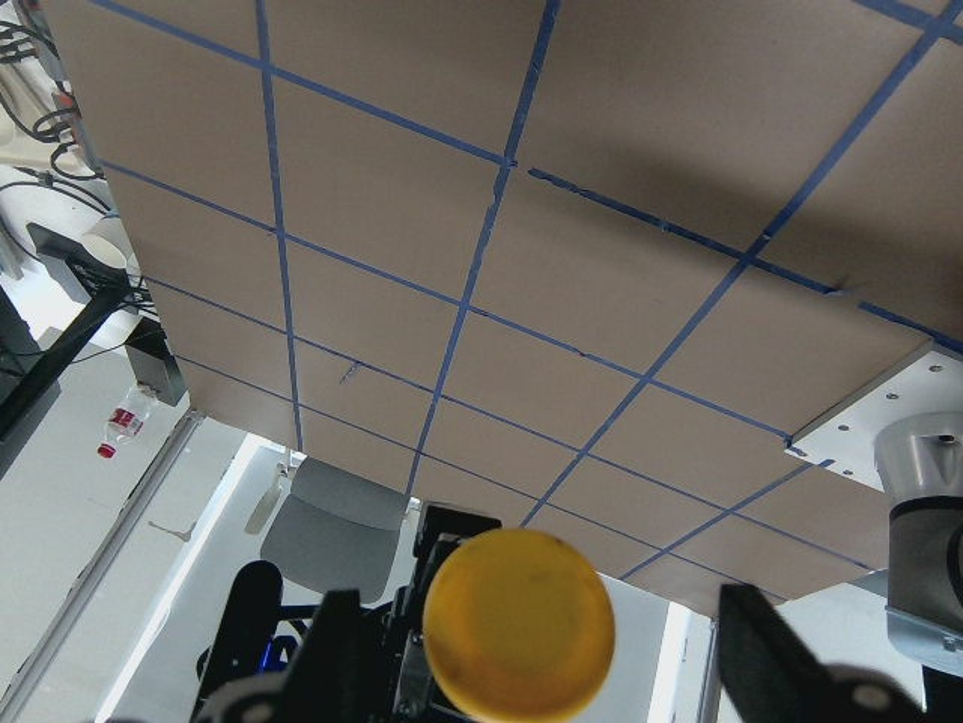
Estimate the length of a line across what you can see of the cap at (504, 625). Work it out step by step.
Actual size: about 4.1 cm
Opposite edges: (422, 625), (616, 625)
Apparent size = 616 - 422 = 194 px
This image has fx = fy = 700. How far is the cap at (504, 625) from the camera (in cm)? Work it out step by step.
Distance from the camera = focal length * actual size / apparent size = 700 * 4.1 / 194 = 14.8 cm
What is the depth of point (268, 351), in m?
1.128
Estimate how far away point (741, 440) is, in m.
0.898
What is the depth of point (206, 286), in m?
1.020
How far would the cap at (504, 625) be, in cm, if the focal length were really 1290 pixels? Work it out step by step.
Distance from the camera = focal length * actual size / apparent size = 1290 * 4.1 / 194 = 27.3 cm
